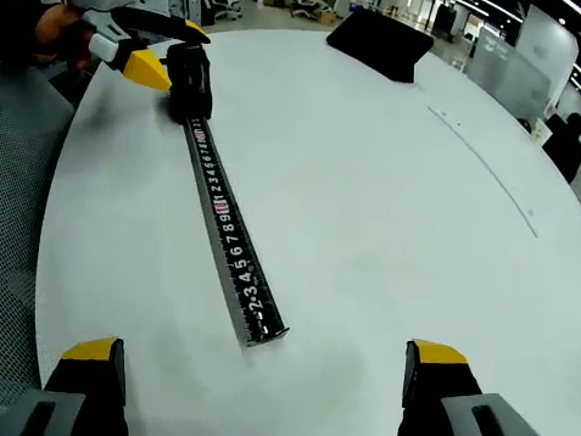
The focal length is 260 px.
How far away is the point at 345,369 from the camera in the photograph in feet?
0.469

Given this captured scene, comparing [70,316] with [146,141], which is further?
[146,141]

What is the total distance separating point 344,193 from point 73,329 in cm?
24.7

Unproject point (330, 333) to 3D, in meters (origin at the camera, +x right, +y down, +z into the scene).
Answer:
(0.027, 0.075, 0.156)

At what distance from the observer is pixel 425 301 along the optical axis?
17.6 centimetres

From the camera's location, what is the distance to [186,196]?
202 mm

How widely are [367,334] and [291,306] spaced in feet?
0.184

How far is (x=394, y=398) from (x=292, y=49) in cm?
55.2

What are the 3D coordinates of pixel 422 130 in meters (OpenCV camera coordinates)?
(0.185, -0.119, 0.311)

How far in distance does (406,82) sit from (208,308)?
0.509 m

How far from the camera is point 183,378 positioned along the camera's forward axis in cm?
12.5

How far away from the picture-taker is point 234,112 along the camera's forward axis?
0.918 ft

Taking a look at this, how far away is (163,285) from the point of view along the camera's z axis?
15.7 cm

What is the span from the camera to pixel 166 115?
26.9cm

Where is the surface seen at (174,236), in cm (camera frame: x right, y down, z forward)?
(-8.6, 1.5, 18.0)

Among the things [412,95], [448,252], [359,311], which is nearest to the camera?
[359,311]

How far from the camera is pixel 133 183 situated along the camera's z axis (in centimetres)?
20.3

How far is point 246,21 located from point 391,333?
399.8 centimetres

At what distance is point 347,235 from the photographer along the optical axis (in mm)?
201

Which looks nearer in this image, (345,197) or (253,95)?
(345,197)

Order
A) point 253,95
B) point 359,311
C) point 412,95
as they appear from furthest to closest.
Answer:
point 412,95, point 253,95, point 359,311

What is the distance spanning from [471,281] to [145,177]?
318 millimetres

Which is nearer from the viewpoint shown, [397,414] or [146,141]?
[397,414]
